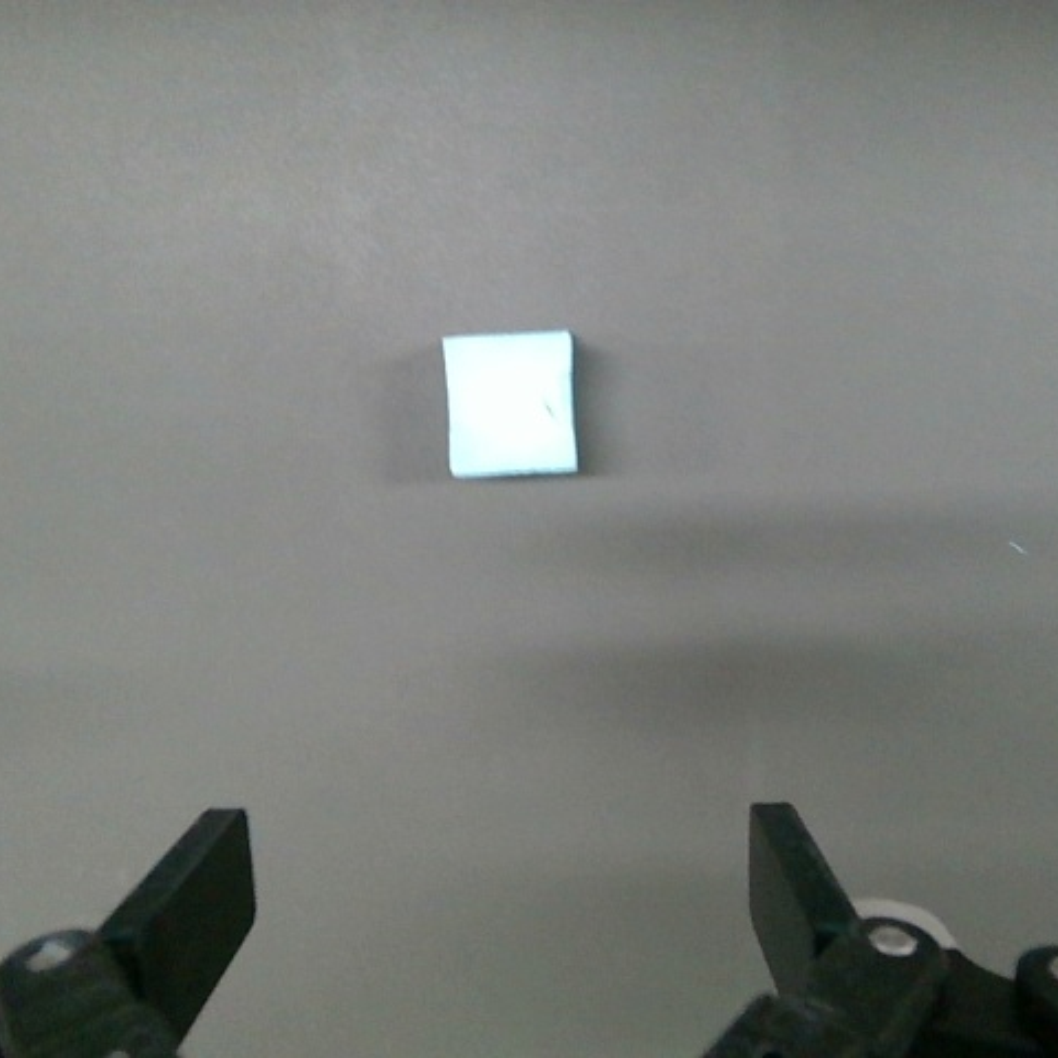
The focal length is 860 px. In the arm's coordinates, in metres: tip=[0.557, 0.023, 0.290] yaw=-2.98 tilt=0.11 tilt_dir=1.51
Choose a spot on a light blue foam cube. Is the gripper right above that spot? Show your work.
Light blue foam cube: at (510, 380)
Spot straight below the gripper: (552, 542)
Offset right in the picture: about -0.015 m
Offset up in the picture: about 0.088 m
Picture right, in the arm's axes = (cos(yaw), sin(yaw)) = (cos(-2.98), sin(-2.98)) = (-0.987, -0.161)
Picture up, in the arm's axes = (-sin(yaw), cos(yaw)) = (0.161, -0.987)
Move = offset right * picture right + offset up * picture up = -0.015 * (-0.987, -0.161) + 0.088 * (0.161, -0.987) = (0.029, -0.084) m
Goal = tip + move = (0.557, 0.023) + (0.029, -0.084) = (0.586, -0.061) m
Length of the move = sqrt(0.029^2 + (-0.084)^2) = 0.089 m
Lined up (within 0.02 m)? 0.089 >= 0.02, so no
